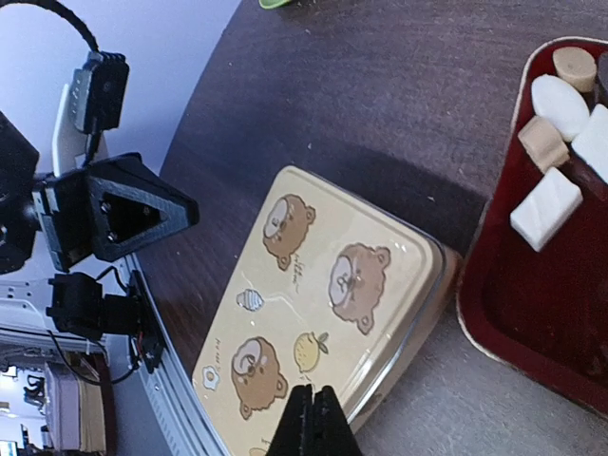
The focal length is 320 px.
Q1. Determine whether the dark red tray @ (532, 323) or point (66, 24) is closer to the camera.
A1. the dark red tray @ (532, 323)

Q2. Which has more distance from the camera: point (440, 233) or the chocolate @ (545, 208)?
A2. point (440, 233)

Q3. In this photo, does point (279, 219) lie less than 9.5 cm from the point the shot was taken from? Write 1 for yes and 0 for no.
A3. 0

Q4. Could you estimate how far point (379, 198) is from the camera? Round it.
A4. 20 cm

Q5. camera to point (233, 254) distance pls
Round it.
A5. 31 cm

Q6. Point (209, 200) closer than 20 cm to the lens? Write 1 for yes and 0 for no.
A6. 0

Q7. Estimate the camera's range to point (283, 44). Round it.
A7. 33 cm

